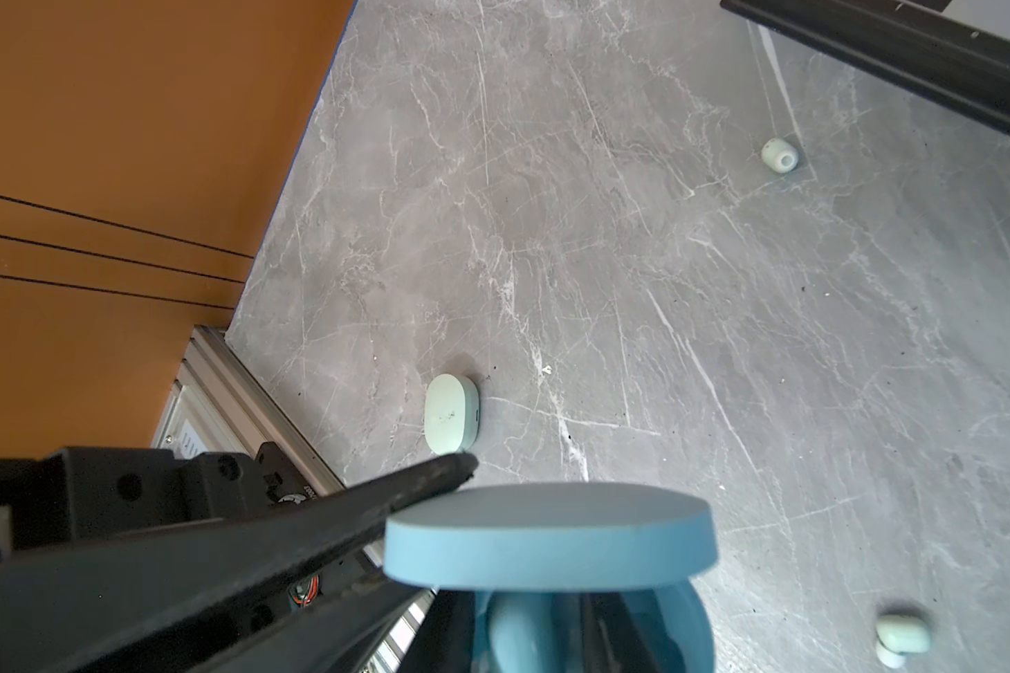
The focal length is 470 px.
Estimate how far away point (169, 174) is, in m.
0.509
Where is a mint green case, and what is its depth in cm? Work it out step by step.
Location: (450, 412)
Opposite edges: (424, 413), (479, 415)
Span in the image = √((479 − 424)² + (415 − 413)²) = 55 px
Real span ≈ 4.4 cm
Depth = focal length × real span / span in the image = 470 × 4.4 / 55 = 37.6 cm
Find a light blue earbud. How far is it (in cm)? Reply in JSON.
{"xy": [519, 645], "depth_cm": 8.2}
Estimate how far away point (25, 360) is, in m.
0.492
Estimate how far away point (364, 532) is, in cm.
8.6
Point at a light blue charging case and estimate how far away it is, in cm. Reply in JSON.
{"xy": [681, 654], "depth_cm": 9.2}
